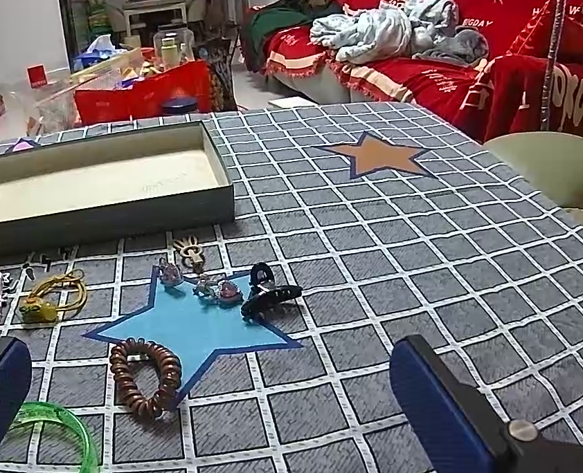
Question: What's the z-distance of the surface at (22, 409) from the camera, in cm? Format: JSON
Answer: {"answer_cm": 18.6}

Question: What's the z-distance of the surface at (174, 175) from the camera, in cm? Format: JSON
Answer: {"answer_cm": 46.5}

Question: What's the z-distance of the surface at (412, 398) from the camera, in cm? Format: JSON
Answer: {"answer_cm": 10.1}

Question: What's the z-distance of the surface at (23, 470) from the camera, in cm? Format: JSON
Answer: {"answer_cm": 16.5}

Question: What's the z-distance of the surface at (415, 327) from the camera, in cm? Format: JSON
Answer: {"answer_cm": 27.3}

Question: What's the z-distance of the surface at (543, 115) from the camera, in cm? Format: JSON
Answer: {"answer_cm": 86.6}

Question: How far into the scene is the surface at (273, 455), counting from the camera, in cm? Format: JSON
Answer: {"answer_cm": 19.5}

